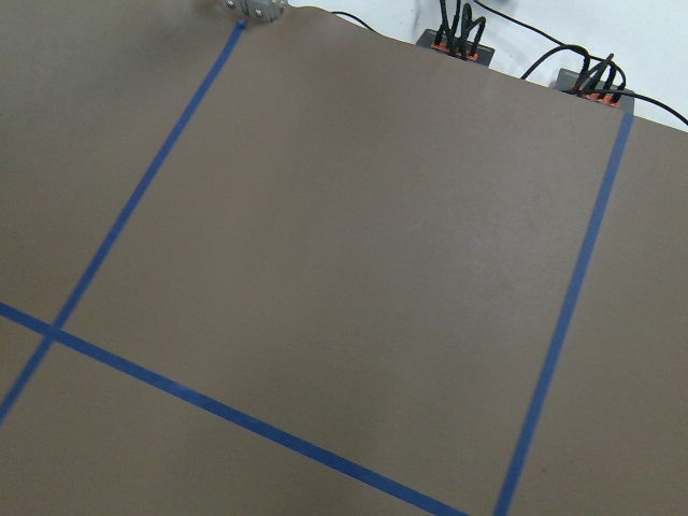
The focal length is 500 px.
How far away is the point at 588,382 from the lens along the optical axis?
0.400 m

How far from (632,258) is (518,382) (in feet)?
0.502

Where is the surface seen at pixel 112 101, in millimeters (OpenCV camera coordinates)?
(-233, -155, 496)

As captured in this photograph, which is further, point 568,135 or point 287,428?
point 568,135

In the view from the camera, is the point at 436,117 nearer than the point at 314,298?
No

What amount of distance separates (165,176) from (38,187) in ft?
0.394

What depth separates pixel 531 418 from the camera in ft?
1.289

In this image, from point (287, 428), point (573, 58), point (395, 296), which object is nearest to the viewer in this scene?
point (287, 428)

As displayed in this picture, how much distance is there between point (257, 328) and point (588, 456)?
281 millimetres

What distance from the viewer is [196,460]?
0.387 metres

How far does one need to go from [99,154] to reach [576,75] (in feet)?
1.759

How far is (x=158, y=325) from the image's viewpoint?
422 mm

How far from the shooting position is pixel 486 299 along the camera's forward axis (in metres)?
0.424

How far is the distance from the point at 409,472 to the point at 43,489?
0.283 meters

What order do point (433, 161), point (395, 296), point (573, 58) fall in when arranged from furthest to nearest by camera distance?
point (573, 58), point (433, 161), point (395, 296)

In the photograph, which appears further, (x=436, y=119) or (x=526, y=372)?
(x=436, y=119)

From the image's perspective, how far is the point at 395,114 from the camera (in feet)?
1.592

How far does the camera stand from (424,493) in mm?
376

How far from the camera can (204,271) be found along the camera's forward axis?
1.432 feet

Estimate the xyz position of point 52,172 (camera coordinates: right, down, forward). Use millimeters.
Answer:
(-279, -80, 472)

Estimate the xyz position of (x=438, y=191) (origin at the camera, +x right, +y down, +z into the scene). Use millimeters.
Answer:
(86, -59, 457)

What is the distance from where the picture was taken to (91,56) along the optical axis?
1.691 feet

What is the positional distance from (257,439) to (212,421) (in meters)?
0.039
